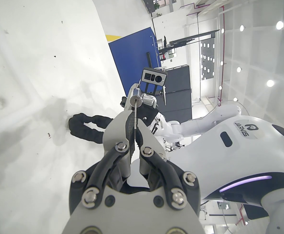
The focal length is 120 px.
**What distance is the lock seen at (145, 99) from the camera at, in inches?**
Roughly 7.9 in

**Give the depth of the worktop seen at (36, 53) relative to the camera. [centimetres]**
Roughly 22.6 cm

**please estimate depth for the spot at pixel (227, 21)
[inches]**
Roughly 192.7 in

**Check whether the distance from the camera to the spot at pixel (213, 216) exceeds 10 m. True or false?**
False

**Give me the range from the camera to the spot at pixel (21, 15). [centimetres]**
Roughly 19.6 cm

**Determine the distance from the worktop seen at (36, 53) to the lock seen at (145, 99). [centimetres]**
Roughly 26.2 cm

